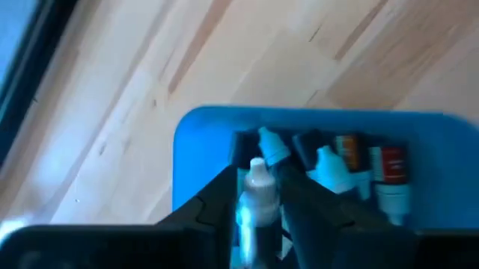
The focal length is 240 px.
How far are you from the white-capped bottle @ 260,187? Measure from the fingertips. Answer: 7 millimeters
